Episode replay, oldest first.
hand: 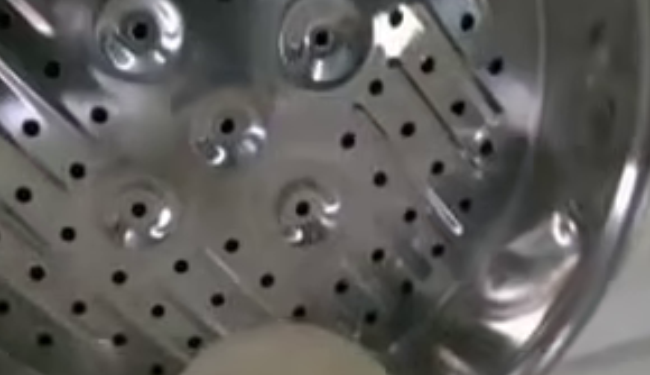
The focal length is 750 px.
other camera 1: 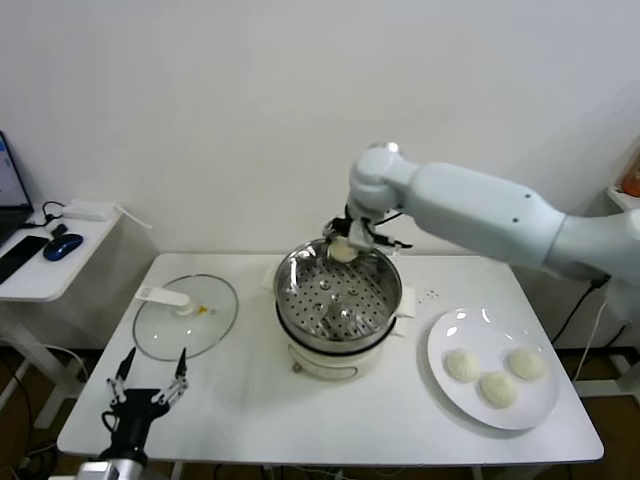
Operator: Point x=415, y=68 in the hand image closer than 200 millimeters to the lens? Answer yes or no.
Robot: no
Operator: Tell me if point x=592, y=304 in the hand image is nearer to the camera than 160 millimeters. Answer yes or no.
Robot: no
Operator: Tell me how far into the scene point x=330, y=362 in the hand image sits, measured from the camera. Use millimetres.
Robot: approx. 233 millimeters
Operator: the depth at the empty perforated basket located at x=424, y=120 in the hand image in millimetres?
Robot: approx. 331 millimeters
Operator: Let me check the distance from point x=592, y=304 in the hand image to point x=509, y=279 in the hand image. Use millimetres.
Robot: approx. 37 millimeters
